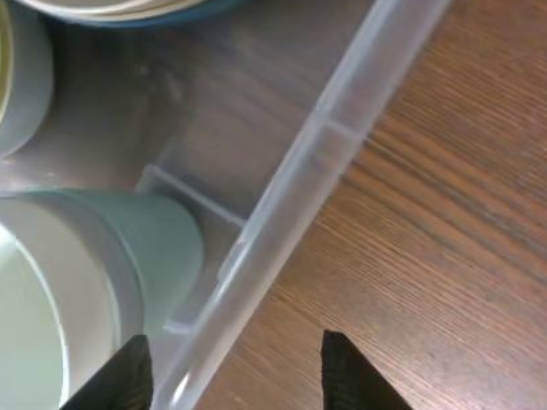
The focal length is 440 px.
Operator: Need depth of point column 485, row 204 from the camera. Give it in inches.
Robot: 8.1
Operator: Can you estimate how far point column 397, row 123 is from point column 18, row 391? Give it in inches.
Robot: 7.3
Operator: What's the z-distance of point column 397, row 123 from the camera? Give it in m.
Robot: 0.208
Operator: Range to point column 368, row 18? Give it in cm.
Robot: 20.4
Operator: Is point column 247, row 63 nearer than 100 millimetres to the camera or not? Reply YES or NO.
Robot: NO
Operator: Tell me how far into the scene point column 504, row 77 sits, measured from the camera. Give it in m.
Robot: 0.198
